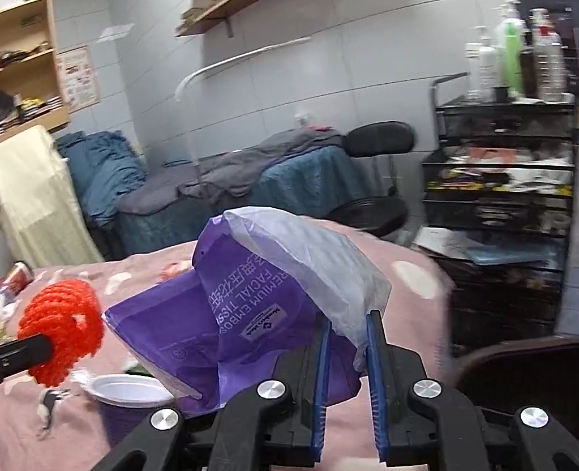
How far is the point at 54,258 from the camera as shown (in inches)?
58.04

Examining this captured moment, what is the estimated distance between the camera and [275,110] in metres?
1.736

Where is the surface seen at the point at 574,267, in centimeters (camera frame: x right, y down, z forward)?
(129.1, 15.0, 119.6)

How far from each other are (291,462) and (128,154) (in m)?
2.778

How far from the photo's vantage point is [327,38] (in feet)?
4.413

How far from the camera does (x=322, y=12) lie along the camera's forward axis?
1.294 meters

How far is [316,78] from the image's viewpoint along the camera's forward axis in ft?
4.865

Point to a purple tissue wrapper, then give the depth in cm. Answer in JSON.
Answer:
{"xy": [251, 307], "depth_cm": 12.3}

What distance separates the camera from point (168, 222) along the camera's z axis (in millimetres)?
1419

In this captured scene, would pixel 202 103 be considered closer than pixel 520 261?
No

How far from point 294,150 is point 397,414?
1227 millimetres

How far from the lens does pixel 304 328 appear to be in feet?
0.387

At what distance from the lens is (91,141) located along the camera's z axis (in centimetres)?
237.5

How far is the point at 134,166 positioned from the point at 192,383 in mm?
2315

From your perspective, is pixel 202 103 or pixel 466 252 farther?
pixel 202 103

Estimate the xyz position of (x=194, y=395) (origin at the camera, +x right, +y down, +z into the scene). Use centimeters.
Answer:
(-4.6, 7.3, 14.6)

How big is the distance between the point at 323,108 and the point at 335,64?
22.8cm

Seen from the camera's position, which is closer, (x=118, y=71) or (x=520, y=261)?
(x=520, y=261)
